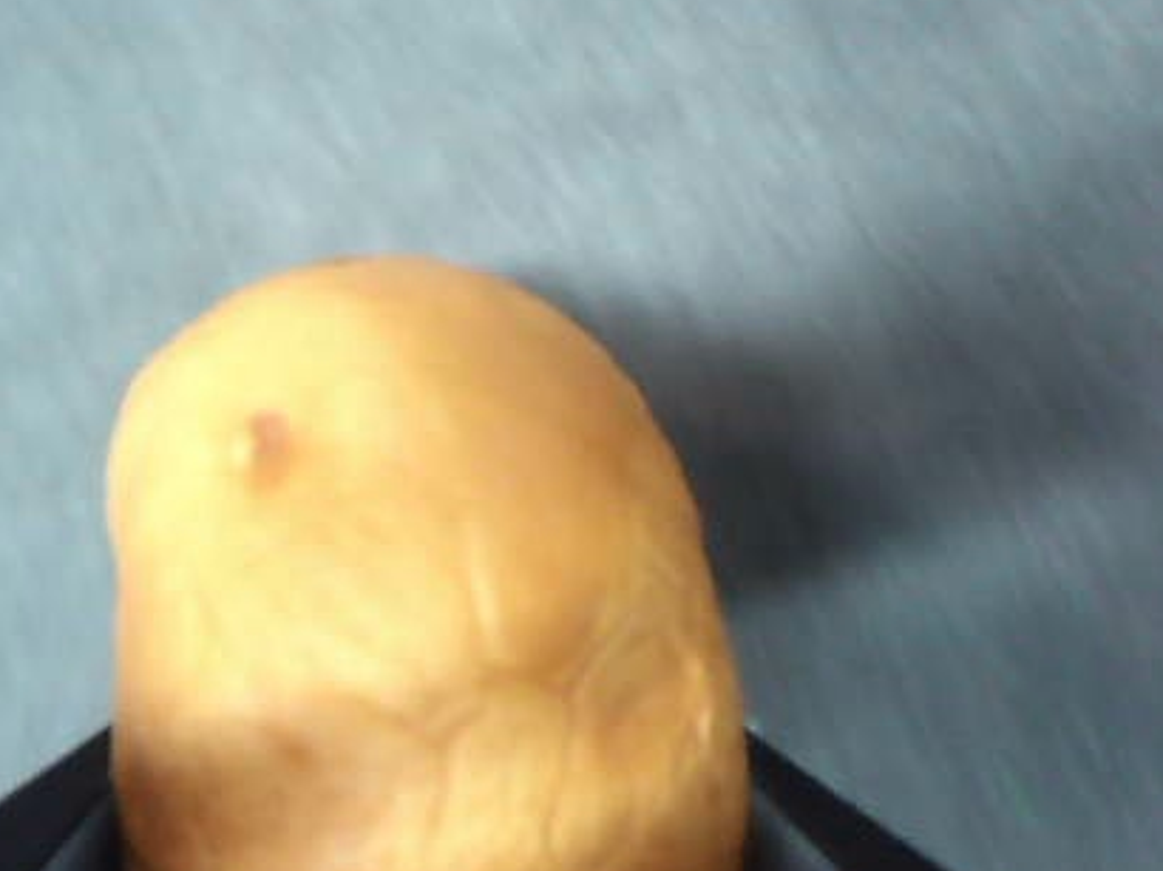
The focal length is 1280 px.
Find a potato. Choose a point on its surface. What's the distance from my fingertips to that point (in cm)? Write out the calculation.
Where the fingertips would meet: at (458, 802), depth ≈ 12.3 cm
Potato: at (415, 670), depth ≈ 8.4 cm
Ahead = object depth - fingertip depth = 8.4 - 12.3 = -3.9 cm
Right of the fingertips ≈ -0.3 cm
Down from the fingertips ≈ -1.8 cm
Straight-line distance = √(ahead² + right² + down²) = √((-3.9)² + (-0.3)² + (-1.8)²) = 4.3 cm
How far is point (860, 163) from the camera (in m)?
0.146
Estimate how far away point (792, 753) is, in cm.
15.3
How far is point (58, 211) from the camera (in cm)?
14.3
